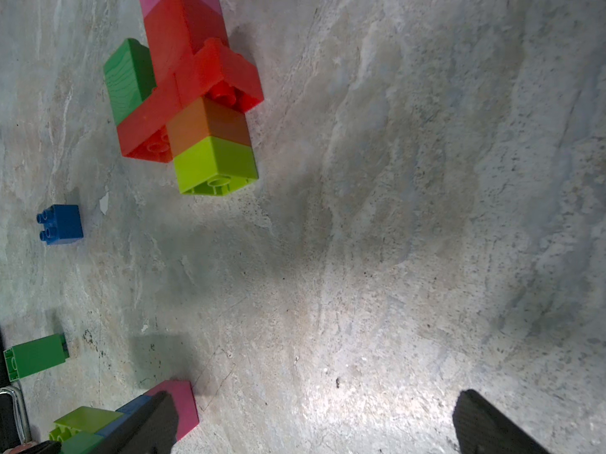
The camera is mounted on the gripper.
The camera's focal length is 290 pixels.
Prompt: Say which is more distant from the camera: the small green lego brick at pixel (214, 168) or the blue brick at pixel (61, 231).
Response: The blue brick

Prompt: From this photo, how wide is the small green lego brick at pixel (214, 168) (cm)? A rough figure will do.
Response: 4 centimetres

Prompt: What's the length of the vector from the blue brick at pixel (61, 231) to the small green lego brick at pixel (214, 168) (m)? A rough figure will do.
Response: 0.23 metres

